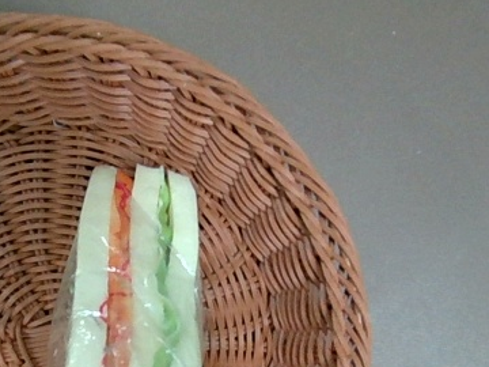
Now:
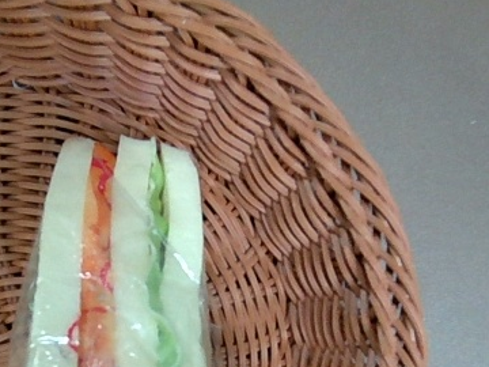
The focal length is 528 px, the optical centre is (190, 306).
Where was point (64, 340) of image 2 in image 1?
[97, 313]
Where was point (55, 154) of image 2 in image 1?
[85, 177]
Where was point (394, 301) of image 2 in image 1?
[346, 292]
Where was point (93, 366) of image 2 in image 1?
[117, 331]
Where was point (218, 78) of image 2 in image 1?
[210, 123]
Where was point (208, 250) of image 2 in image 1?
[204, 253]
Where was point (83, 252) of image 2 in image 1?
[109, 252]
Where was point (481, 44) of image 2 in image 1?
[424, 90]
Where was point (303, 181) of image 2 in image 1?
[276, 200]
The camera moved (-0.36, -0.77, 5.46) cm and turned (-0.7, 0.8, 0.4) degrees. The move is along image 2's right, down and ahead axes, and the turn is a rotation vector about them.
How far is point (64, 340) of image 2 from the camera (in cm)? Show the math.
In image 1: (97, 313)
Lens distortion: small
Without the rotation = (97, 313) rotated by (0.7, -0.8, -0.4) degrees = (89, 307)
Shift in y = 307 − 340 = -33 px
Pixels from centre = 307 − 306 = 1 px
Depth = (focal length × move down − pixels from centre × move ahead) ÷ shift = (528 × (-0.77) − 1 × 5.46) ÷ (-33) = (-406.56 − 5.46) ÷ (-33) = -412.02 ÷ (-33) = 12.5 cm
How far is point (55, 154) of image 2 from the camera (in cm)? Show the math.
In image 1: (85, 177)
Lens distortion: small
Without the rotation = (85, 177) rotated by (0.7, -0.8, -0.4) degrees = (76, 171)
Shift in x = 76 − 55 = 21 px
Pixels from centre = 76 − 190 = -114 px
Depth = (focal length × move right − pixels from centre × move ahead) ÷ shift = (528 × (-0.36) − (-114) × 5.46) ÷ 21 = (-190.08 − (-622.44)) ÷ 21 = 432.36 ÷ 21 = 20.6 cm
